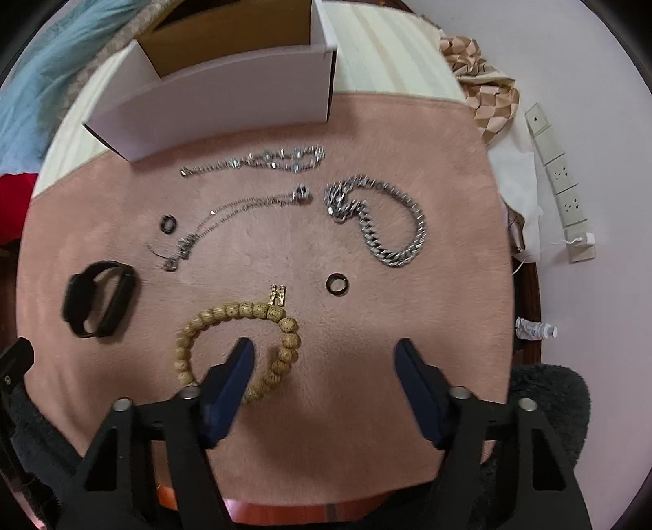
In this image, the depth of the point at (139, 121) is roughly 11.2 centimeters.
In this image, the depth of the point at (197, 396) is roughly 7.0 centimeters.
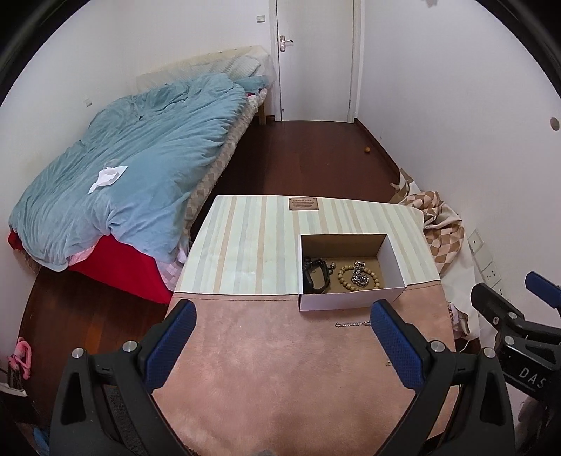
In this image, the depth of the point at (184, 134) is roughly 61.0 centimeters.
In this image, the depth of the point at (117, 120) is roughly 113.0 centimeters.
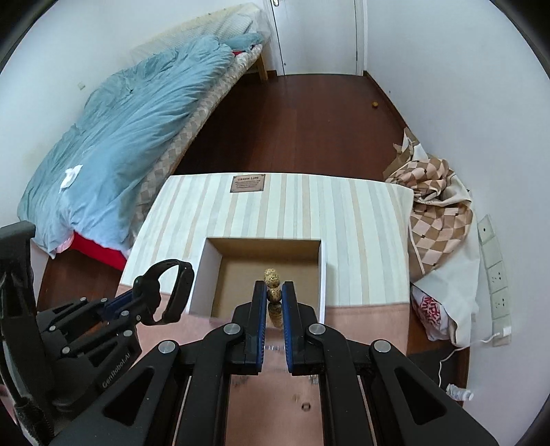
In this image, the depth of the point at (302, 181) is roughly 42.2 centimeters.
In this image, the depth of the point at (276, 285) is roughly 12.3 centimeters.
